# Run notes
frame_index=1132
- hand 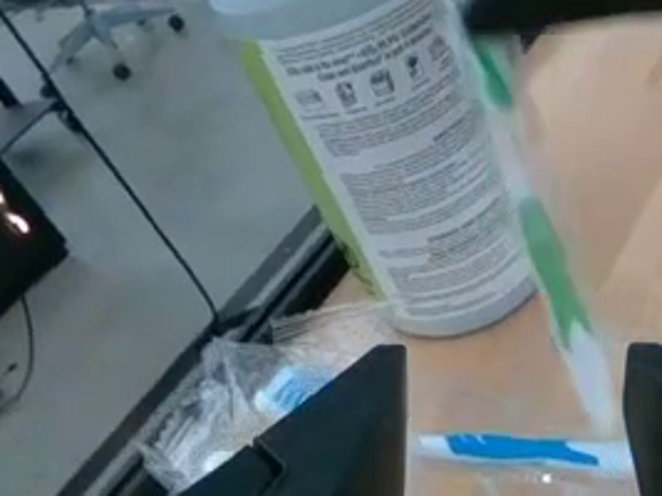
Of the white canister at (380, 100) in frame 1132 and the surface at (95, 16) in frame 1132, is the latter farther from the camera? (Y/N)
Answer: Y
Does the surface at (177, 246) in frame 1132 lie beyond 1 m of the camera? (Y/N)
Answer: Y
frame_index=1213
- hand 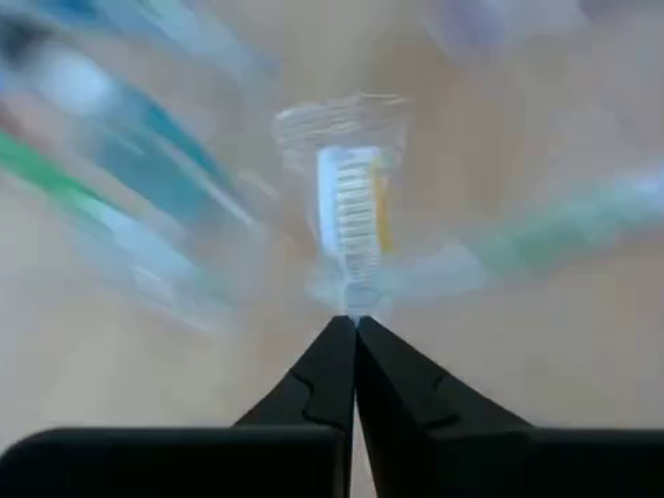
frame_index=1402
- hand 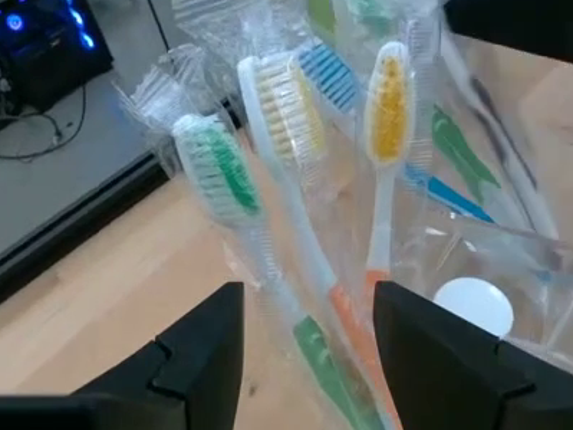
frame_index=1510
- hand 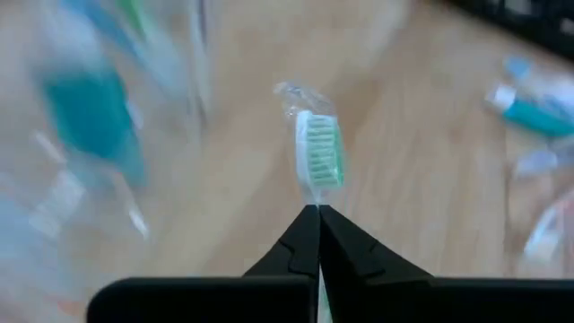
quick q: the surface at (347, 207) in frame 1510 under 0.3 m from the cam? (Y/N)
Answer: Y
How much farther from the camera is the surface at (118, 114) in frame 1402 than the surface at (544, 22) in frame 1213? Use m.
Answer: 1.78 m
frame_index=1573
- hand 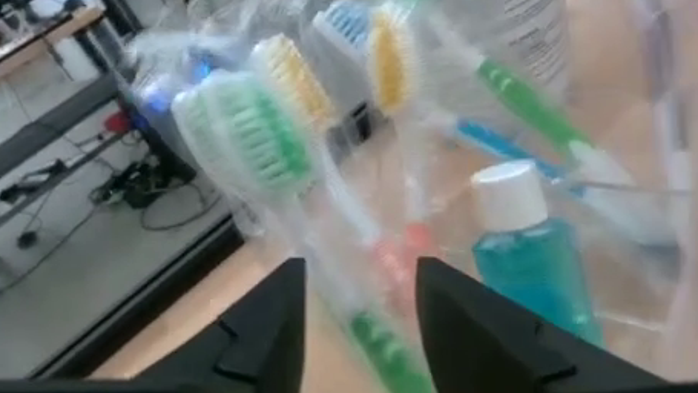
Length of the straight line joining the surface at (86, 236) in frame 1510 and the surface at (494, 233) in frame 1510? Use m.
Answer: 0.29 m
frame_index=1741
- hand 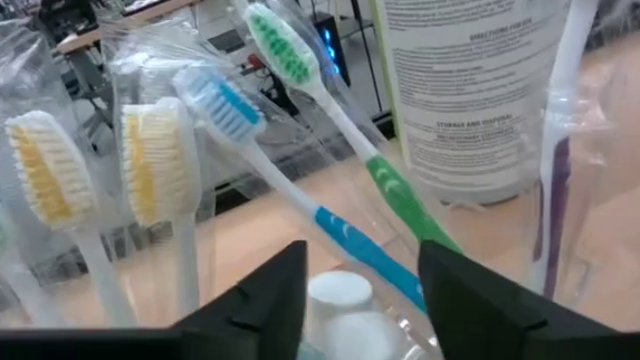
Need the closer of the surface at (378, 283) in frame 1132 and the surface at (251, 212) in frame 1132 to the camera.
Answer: the surface at (378, 283) in frame 1132
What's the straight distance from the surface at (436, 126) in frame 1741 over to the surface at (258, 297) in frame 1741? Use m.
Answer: 0.18 m
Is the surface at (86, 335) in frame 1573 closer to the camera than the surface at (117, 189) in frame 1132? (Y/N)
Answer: Y
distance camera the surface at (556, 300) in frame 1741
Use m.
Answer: 0.18 m
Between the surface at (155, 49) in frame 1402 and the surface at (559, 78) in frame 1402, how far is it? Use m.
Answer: 2.31 m
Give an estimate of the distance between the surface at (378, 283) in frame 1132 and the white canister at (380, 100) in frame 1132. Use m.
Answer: 0.11 m
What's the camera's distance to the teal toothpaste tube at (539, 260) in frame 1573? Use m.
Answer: 0.18 m
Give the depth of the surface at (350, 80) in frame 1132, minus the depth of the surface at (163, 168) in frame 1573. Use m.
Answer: -2.08 m
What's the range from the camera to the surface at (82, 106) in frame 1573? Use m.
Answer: 2.23 m
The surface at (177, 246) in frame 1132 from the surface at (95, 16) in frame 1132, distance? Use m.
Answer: 1.80 m
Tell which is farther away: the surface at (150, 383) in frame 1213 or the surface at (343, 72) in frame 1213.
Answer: the surface at (343, 72) in frame 1213
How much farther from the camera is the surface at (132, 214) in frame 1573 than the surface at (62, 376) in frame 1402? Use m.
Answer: 2.07 m
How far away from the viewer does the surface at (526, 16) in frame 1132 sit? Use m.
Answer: 0.20 m
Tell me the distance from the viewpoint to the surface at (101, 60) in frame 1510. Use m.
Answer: 0.24 m
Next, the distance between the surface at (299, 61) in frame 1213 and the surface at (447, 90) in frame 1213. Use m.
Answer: 0.09 m
